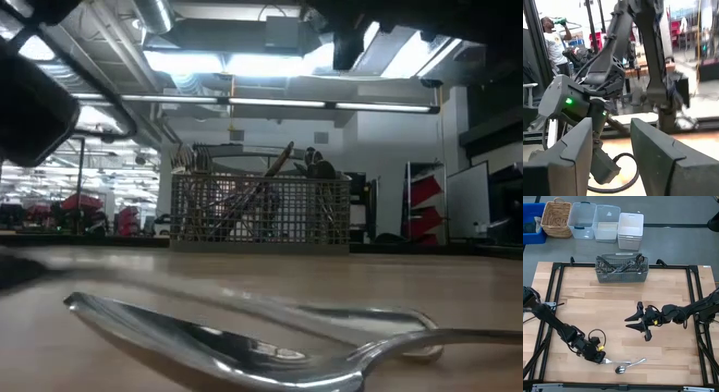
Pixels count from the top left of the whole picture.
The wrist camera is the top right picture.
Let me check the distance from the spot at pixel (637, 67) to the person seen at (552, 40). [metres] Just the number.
1.69
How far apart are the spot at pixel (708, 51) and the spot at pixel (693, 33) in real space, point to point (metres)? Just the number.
0.61
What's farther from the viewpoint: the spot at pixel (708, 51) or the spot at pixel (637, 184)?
spot at pixel (708, 51)
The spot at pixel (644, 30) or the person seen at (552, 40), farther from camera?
person seen at (552, 40)
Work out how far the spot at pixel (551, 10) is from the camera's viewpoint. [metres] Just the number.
3.67
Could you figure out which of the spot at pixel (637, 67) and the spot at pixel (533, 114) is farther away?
spot at pixel (533, 114)
